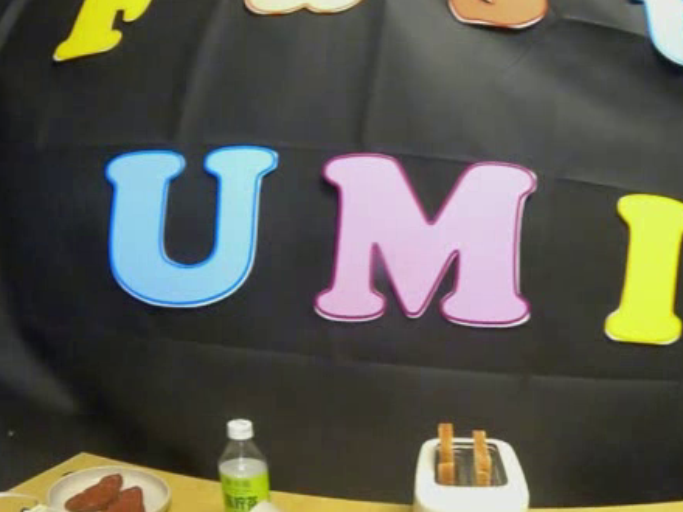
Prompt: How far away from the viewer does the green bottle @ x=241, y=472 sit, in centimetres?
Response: Looks like 53.8 centimetres.

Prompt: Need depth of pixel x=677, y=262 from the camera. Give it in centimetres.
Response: Estimated at 77.1 centimetres.

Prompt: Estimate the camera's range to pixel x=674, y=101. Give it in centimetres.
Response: Looks like 79.3 centimetres.

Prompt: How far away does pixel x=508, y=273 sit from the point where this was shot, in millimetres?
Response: The depth is 801 millimetres.

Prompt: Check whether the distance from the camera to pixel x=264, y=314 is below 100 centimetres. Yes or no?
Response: Yes

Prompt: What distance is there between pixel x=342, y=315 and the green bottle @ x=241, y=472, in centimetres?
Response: Just about 35.8 centimetres.

